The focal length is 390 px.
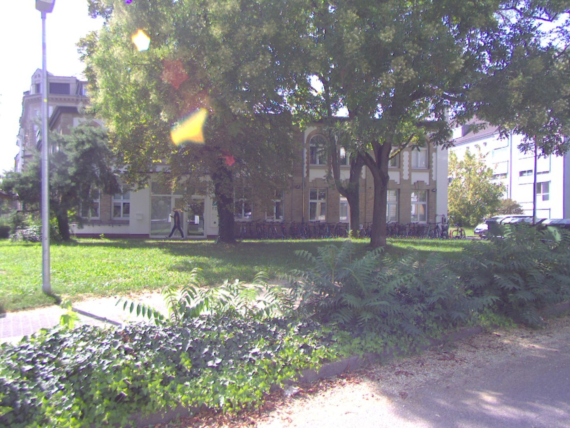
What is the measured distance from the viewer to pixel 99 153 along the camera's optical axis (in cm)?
1970

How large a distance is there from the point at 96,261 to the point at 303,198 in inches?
703

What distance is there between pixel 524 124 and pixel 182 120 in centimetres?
708

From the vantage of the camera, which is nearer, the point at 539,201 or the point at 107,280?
the point at 107,280

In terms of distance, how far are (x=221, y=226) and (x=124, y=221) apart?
848 cm

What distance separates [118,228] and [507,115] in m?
21.2

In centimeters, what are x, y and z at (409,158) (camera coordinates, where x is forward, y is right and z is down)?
(2793, 861, -372)

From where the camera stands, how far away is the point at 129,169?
59.4 ft

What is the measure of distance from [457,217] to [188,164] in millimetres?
36575

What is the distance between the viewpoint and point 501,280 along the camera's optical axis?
214 inches

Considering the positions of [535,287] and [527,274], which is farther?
[527,274]

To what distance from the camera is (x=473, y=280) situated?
220 inches

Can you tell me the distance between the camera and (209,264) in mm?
9680

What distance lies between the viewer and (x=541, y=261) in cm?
600

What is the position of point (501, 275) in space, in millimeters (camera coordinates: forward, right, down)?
(5556, 2958, 805)

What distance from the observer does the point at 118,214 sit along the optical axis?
80.7 feet

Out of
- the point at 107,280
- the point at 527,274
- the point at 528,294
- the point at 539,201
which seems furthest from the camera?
the point at 539,201

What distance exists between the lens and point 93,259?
992 cm

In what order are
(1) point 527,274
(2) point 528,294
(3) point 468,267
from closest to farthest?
(2) point 528,294, (1) point 527,274, (3) point 468,267

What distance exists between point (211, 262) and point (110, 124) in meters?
5.95

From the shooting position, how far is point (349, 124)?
6.59m

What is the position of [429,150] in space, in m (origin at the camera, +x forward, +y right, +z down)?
(27.63, 9.88, -4.22)

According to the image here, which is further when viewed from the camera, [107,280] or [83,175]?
[83,175]
